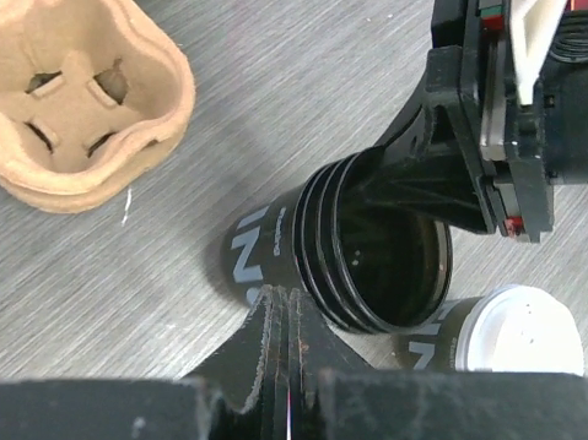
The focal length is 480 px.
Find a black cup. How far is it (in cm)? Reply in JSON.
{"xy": [373, 265], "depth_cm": 26.1}
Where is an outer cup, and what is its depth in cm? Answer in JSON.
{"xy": [518, 327], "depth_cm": 27.8}
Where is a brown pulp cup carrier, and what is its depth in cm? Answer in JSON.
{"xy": [46, 70], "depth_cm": 25.2}
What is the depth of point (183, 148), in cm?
31.1
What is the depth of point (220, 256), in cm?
31.2
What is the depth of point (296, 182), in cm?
34.0
